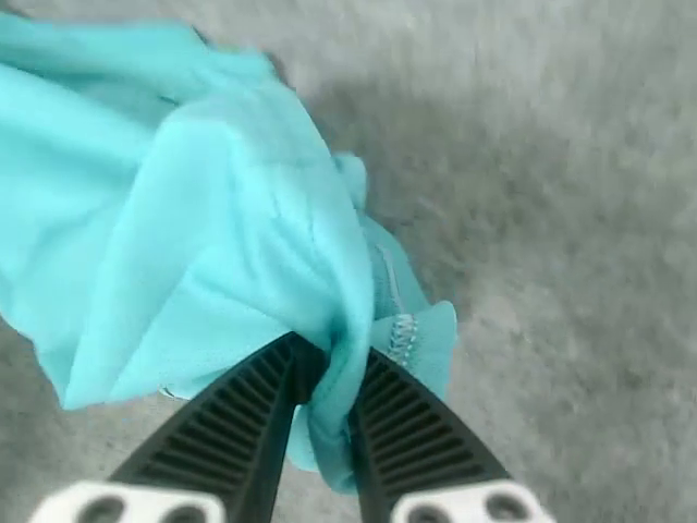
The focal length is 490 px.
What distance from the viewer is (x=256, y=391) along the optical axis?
106 millimetres

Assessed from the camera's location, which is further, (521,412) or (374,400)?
(521,412)

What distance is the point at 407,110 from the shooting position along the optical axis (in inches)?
9.04

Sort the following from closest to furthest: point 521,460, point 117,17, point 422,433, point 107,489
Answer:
point 107,489
point 422,433
point 117,17
point 521,460

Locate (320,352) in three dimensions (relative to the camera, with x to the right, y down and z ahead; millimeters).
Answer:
(-10, 24, 130)

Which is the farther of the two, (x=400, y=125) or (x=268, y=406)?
(x=400, y=125)

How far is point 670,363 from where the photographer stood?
0.798 feet

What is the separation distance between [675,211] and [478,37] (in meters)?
0.125

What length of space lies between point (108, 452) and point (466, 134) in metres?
0.234

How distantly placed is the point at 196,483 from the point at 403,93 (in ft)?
0.634

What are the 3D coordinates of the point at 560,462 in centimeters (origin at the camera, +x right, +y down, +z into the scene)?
(10.2, 10.1, 24.9)

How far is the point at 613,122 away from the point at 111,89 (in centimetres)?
22.6

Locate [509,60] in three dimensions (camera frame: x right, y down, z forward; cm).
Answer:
(6.9, -9.3, 22.8)

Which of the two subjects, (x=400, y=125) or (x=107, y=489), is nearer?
(x=107, y=489)

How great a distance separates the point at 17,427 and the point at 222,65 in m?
0.203

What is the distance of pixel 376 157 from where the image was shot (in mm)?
231

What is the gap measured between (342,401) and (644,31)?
225 mm

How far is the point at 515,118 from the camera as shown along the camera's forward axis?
230mm

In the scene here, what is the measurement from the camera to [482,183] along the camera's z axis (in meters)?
0.233

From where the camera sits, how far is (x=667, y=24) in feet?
0.745

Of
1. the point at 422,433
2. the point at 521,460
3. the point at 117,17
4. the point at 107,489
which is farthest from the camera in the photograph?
the point at 521,460

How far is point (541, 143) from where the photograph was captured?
232mm

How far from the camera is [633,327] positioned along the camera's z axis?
0.242 metres
